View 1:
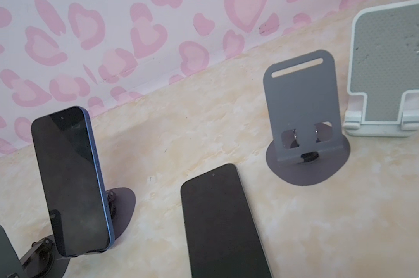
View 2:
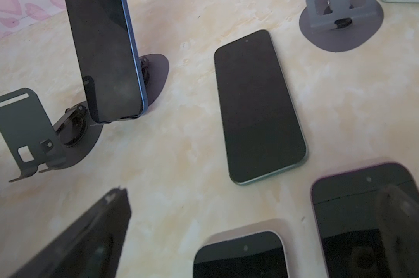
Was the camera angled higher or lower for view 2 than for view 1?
lower

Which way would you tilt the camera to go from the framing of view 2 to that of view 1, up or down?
up

